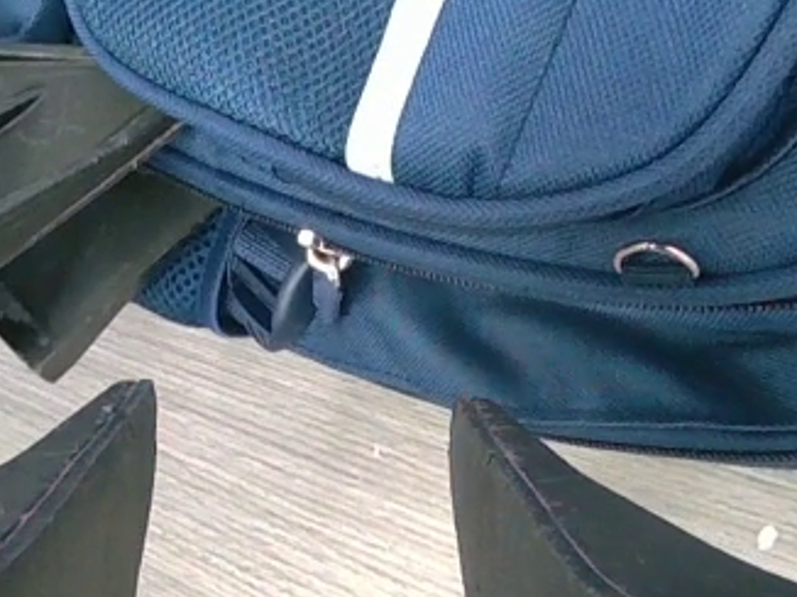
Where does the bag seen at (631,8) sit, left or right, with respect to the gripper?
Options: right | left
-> right
